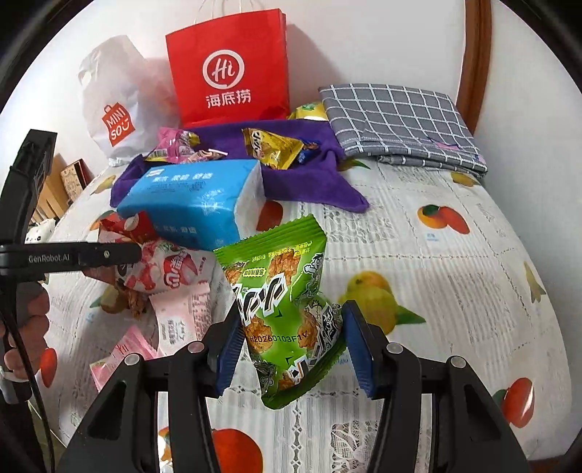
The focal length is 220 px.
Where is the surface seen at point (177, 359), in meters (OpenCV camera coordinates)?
(-0.042, 0.039, 0.063)

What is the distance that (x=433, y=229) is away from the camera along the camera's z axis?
22.8 centimetres

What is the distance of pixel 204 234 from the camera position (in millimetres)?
198

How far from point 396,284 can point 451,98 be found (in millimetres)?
577

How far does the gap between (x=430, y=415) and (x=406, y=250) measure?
0.158 meters

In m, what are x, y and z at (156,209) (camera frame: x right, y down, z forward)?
(-0.134, -0.037, 0.183)

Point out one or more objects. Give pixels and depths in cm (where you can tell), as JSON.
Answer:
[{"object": "green snack packet", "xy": [287, 313], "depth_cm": 8.2}, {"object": "white Miniso plastic bag", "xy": [116, 106]}, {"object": "purple towel", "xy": [302, 182], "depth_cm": 24.7}, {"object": "folded grey checked cloth", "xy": [400, 124], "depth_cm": 36.0}, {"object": "fruit-print tablecloth", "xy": [455, 273], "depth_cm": 18.7}, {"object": "red paper bag", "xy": [229, 73], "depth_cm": 30.9}]

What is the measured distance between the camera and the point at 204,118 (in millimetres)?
383

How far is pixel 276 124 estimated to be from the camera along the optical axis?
0.382 m

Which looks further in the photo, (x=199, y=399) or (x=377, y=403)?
(x=377, y=403)

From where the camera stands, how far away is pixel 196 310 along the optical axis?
15.3 cm

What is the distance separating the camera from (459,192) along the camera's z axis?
11.20 inches

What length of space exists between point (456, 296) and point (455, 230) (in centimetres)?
10.0

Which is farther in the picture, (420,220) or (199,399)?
(420,220)

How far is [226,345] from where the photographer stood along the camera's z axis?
76 millimetres

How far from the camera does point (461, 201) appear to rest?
26.7 cm

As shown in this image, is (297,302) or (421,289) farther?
(421,289)

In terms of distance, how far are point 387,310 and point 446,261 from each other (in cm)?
9.5
